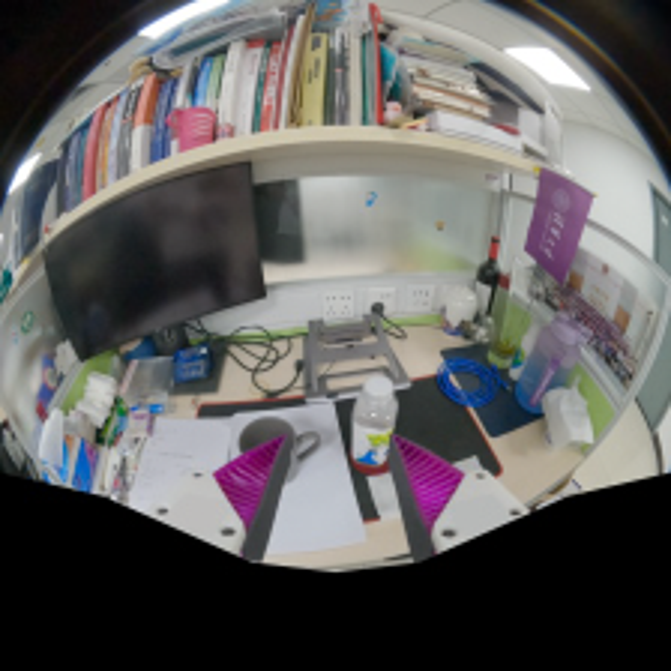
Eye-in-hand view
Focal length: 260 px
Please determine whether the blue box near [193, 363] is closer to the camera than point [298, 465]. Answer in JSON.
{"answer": false}
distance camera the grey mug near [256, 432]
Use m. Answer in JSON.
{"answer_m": 0.365}
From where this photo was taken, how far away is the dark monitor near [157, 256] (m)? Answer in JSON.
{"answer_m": 0.425}
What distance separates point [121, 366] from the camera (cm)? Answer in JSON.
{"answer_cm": 55.3}
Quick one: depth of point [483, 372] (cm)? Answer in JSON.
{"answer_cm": 56.0}
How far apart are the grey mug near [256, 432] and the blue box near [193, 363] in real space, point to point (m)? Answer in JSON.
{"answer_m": 0.315}
